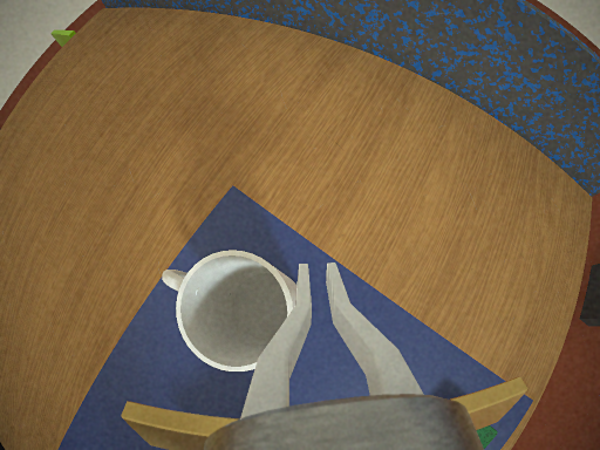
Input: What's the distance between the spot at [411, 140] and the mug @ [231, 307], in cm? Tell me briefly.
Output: ~25.6 cm
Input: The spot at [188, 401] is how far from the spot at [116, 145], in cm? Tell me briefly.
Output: Looks like 33.0 cm.
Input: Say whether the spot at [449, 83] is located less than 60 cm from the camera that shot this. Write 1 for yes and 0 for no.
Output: 1
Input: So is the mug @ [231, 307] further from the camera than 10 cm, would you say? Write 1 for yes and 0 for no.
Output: 1
